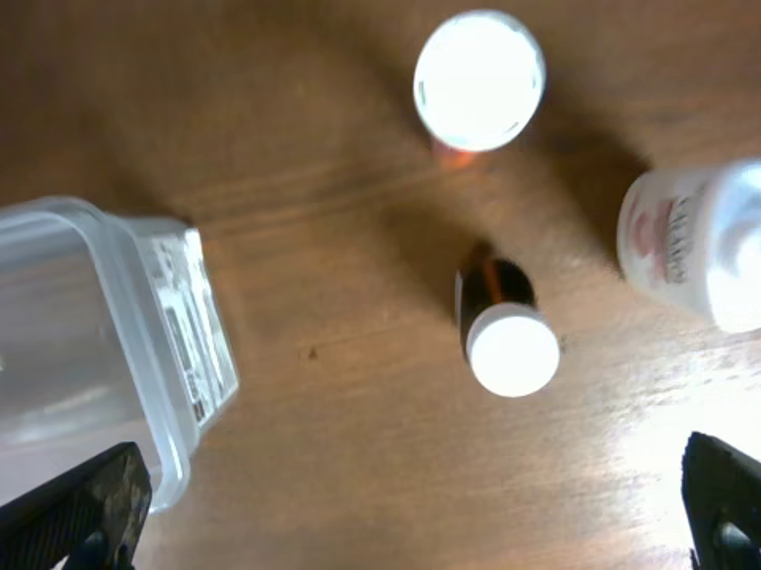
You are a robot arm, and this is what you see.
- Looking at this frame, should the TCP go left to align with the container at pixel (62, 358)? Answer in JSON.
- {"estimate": true}
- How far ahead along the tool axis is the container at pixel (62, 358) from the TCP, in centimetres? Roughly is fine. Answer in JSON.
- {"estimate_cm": 19}
